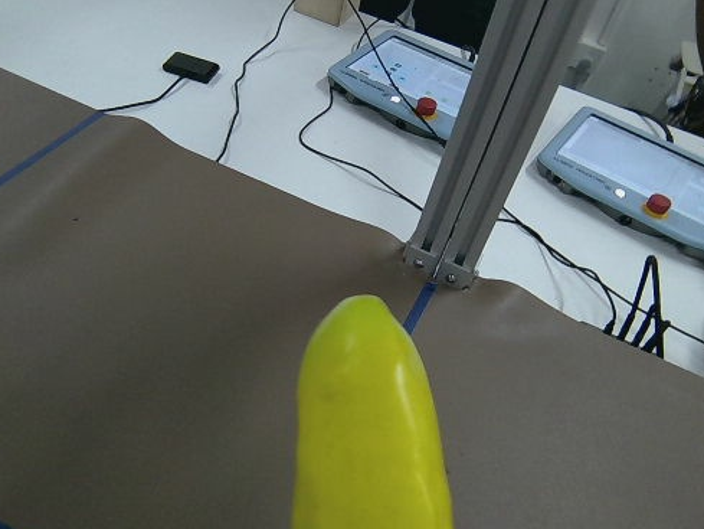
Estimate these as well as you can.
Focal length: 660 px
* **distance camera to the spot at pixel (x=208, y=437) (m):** 0.465
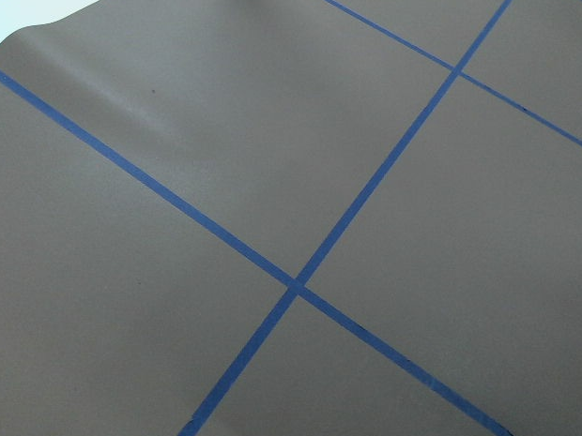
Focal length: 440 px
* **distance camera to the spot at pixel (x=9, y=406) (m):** 0.293
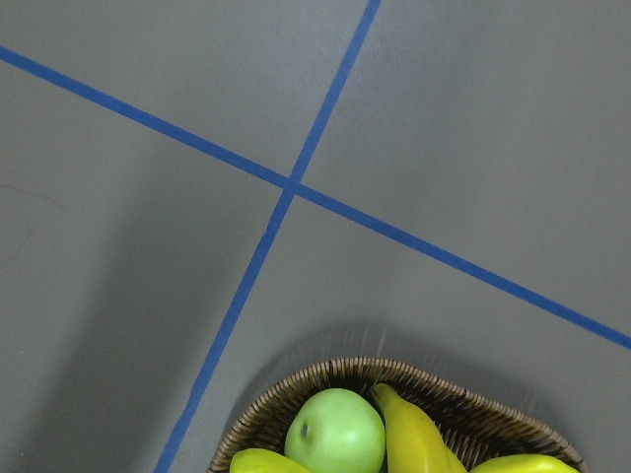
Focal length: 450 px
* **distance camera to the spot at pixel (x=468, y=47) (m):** 0.402
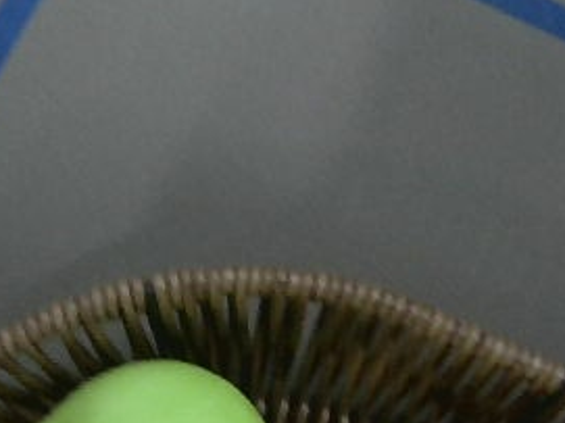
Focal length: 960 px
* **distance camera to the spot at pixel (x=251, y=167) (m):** 0.277
